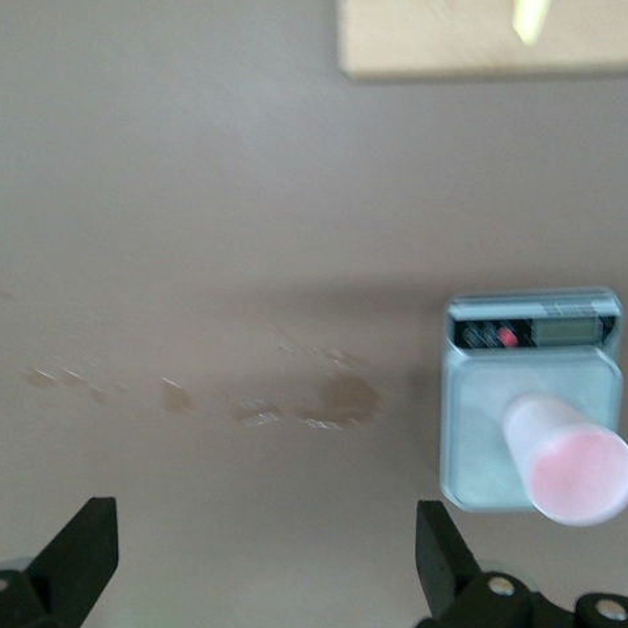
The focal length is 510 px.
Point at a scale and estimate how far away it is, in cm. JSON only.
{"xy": [546, 346], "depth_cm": 43.7}
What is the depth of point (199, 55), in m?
0.41
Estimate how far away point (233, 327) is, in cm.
46.9
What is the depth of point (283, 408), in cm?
48.8
